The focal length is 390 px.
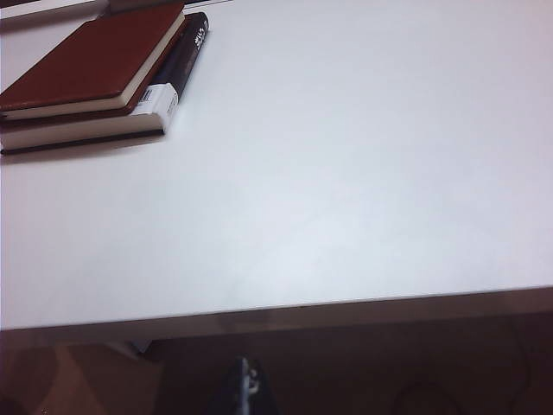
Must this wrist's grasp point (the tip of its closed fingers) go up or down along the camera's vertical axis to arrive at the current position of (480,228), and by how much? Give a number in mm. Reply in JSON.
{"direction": "up", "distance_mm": 24}

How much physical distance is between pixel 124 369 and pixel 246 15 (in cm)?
88.4

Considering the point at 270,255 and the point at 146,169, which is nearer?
the point at 270,255

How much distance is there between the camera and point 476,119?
30.4 cm

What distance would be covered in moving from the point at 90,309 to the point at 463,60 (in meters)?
0.37

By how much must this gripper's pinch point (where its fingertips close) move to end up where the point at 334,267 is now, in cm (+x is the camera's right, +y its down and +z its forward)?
(4.0, -0.1, 13.5)

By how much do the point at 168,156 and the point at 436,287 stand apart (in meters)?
0.24

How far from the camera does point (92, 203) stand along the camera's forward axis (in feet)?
1.03

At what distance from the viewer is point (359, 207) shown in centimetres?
26.1

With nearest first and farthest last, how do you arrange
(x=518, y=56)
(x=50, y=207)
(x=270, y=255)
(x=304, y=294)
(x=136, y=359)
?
(x=304, y=294) < (x=270, y=255) < (x=50, y=207) < (x=518, y=56) < (x=136, y=359)

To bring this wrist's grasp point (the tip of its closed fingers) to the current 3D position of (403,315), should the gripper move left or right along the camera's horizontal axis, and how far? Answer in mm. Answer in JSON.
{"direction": "right", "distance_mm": 76}

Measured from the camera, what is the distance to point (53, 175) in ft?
1.16

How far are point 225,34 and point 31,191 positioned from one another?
315mm

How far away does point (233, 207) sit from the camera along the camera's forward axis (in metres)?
0.28

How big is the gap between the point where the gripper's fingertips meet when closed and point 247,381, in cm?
1.3

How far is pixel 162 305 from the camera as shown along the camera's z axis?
233 mm

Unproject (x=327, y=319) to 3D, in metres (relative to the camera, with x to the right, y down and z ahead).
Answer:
(0.026, 0.064, 0.221)

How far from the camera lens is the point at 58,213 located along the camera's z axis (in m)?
0.31

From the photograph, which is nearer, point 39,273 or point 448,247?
point 448,247

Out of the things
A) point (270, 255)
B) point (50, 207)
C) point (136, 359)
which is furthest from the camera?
point (136, 359)

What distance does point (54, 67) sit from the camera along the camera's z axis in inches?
16.38

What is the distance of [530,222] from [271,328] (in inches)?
6.40

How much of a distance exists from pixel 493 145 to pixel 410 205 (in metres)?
0.08

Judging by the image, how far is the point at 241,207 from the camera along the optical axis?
0.923ft

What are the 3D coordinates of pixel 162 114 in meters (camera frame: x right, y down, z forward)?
(-0.110, -0.084, 0.361)

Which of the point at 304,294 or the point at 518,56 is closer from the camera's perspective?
the point at 304,294

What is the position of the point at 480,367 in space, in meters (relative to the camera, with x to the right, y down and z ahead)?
(0.442, 0.356, 0.875)
